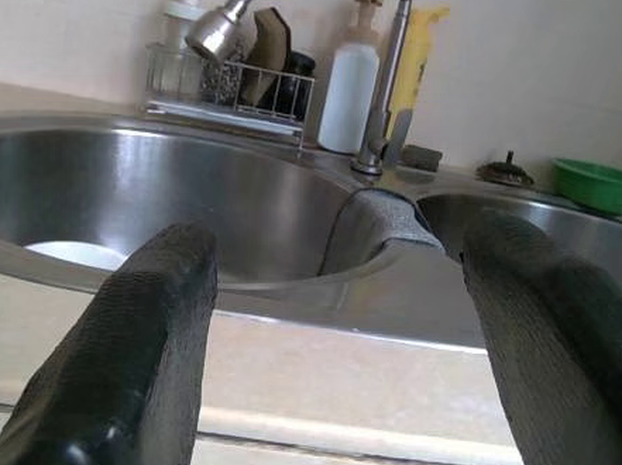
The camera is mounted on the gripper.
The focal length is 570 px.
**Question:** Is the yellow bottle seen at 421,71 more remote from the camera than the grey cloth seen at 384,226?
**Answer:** yes

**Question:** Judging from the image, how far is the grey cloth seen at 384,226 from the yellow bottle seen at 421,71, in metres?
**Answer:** roughly 0.301 metres

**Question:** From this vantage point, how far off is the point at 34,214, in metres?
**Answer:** roughly 0.566 metres

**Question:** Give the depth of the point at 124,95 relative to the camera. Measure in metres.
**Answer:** roughly 0.729 metres

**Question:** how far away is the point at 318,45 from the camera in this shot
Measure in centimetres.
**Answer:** roughly 72.5 centimetres

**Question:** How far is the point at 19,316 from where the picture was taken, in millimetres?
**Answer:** roughly 231 millimetres

